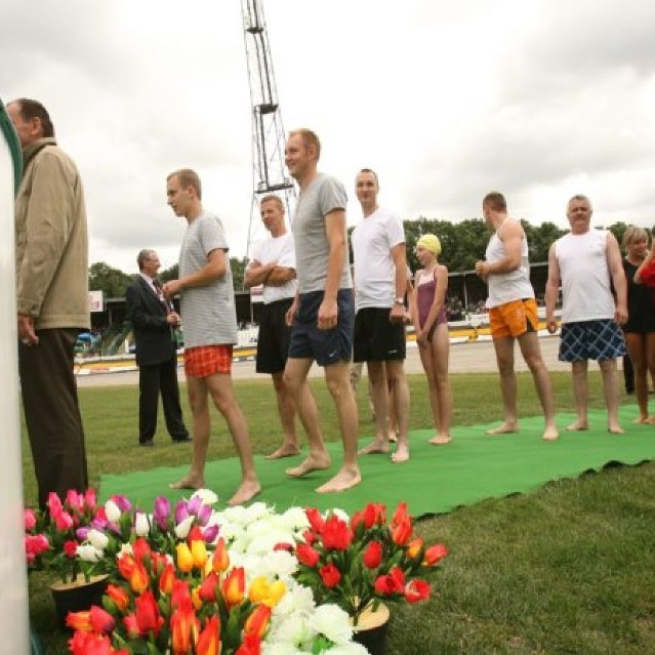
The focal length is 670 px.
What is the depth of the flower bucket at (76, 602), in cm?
231.1
